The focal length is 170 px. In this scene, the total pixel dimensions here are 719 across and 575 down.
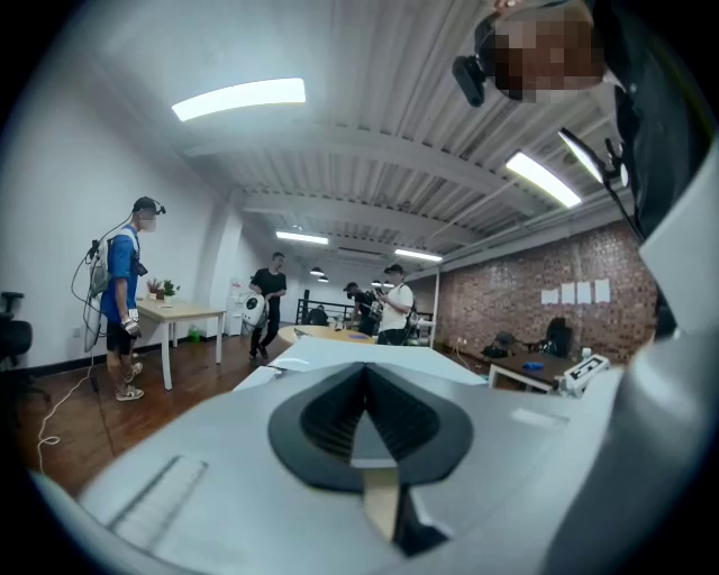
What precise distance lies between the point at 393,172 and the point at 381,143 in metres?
0.698

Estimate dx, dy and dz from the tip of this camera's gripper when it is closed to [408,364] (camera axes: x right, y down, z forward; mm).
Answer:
(100, 142, 258)

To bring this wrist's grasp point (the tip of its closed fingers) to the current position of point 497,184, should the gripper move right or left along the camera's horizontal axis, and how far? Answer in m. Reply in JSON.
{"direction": "right", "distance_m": 1.771}

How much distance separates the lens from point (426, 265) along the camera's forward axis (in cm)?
551.6

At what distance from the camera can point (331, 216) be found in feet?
9.803

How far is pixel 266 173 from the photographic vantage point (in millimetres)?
2282

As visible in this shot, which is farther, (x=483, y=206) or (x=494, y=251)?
(x=494, y=251)

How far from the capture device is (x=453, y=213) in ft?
9.737

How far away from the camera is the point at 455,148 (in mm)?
1544

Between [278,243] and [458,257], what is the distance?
5458 mm

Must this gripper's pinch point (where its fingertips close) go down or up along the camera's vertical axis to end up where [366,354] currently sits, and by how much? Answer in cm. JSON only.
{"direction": "down", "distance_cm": 14.3}

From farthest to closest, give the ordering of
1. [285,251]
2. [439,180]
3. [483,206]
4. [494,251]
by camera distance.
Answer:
[285,251]
[494,251]
[483,206]
[439,180]

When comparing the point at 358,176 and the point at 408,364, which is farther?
the point at 358,176

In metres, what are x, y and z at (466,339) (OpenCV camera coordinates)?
(2.590, 1.457, 3.710)

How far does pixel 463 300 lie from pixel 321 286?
417.5 centimetres

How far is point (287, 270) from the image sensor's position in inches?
205.36

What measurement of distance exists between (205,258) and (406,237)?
4521 millimetres

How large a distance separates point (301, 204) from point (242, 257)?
187.2cm

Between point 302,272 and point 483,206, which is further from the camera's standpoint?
point 302,272

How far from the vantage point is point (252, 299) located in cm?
207.3

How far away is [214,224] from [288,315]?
3.494 meters

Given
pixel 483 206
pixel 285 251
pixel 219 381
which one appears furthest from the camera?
pixel 285 251

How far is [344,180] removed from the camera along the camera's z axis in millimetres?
2451

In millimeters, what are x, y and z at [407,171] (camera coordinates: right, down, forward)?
(626, -1543, 2094)

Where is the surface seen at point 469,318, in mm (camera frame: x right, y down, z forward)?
(2655, 929, 3779)

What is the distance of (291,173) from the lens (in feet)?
7.600

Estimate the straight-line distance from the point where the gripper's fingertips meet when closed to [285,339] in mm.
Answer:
1435
